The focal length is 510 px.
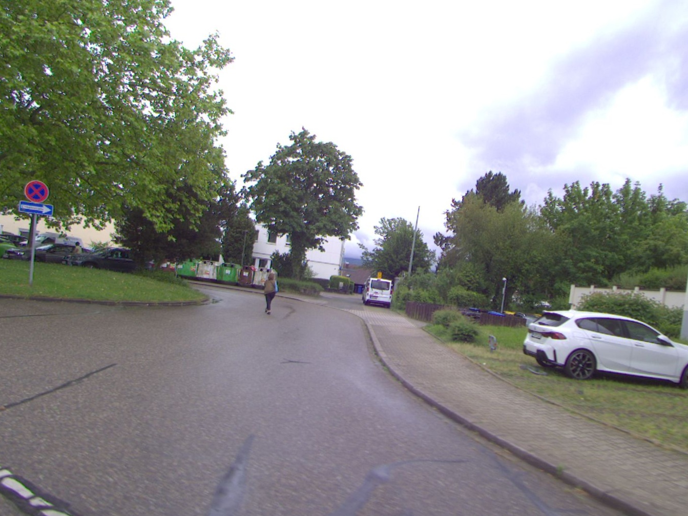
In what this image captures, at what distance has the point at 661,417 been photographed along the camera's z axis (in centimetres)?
756

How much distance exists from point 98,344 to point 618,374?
33.8 ft

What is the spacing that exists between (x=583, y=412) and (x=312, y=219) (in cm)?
3441

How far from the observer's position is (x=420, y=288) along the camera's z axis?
36.9m

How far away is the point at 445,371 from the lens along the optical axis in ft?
33.6

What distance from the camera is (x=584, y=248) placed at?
39.9 meters

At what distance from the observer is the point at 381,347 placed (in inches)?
522

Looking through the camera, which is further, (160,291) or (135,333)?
(160,291)

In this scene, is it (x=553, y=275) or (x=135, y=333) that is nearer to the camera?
(x=135, y=333)

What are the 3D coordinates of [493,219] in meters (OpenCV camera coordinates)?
(11.67, -2.94, 39.05)

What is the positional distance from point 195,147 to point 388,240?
173 feet

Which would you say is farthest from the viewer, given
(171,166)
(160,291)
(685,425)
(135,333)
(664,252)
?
(664,252)

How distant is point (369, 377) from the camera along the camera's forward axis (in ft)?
29.1

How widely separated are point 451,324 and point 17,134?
14096 millimetres

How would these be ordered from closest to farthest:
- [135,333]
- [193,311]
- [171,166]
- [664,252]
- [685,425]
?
[685,425] → [135,333] → [193,311] → [171,166] → [664,252]

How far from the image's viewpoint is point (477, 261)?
1562 inches

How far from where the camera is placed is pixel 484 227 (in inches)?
1504

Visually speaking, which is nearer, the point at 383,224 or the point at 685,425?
the point at 685,425

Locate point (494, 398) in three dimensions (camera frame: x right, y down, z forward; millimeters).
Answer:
(2405, 2155, 7813)

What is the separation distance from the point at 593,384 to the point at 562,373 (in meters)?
1.07

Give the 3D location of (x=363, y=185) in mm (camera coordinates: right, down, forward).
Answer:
(1758, -5857, 42861)

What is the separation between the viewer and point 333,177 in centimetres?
4002

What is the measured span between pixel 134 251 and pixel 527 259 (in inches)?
1086
